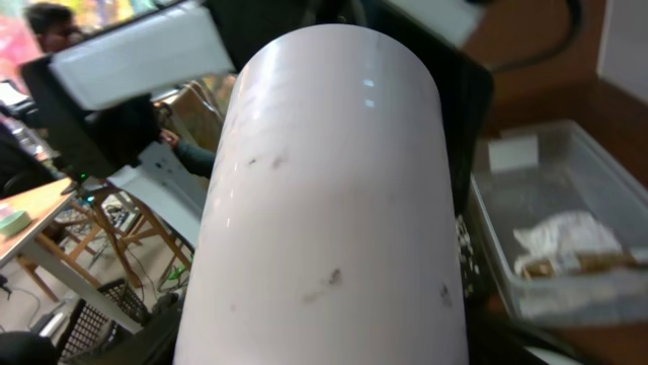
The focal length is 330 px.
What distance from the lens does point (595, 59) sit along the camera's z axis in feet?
2.617

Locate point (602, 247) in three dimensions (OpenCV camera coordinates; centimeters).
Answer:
(37.8, 8.9, 43.6)

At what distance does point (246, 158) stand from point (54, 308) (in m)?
2.848

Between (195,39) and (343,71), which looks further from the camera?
(195,39)

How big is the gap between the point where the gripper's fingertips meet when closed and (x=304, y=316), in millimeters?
44

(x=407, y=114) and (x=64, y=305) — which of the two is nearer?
(x=407, y=114)

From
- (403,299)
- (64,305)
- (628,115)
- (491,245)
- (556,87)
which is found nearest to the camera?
(403,299)

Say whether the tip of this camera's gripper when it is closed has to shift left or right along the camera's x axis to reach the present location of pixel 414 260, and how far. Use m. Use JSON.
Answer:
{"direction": "right", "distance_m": 0.017}

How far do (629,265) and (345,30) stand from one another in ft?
1.656

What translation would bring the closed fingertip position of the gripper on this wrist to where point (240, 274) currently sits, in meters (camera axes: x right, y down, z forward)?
(-0.014, -0.018, -0.036)

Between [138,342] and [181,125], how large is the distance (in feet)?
9.378

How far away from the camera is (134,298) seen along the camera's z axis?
174.9 cm

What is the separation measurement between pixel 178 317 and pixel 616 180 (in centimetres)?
58.6

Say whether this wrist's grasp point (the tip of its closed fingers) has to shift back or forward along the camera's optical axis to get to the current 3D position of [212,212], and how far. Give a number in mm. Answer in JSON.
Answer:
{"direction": "back", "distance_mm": 22}

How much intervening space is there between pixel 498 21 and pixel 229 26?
0.756 m

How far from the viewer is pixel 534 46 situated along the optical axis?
0.788 m

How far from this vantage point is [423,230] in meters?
0.065

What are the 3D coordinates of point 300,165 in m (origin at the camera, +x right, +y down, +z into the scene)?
(-0.004, -0.003, 0.065)

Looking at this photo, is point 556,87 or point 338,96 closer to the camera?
point 338,96

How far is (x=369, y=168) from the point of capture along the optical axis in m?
0.064

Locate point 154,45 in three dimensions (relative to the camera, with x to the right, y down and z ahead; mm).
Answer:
(-136, -112, 267)

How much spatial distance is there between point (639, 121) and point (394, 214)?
2.856 ft

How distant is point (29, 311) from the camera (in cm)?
222.9

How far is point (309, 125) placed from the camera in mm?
68

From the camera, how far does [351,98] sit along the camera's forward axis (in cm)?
7.1

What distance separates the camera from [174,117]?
2.583 m

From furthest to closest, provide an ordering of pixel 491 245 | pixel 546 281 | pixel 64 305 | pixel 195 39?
pixel 64 305
pixel 491 245
pixel 546 281
pixel 195 39
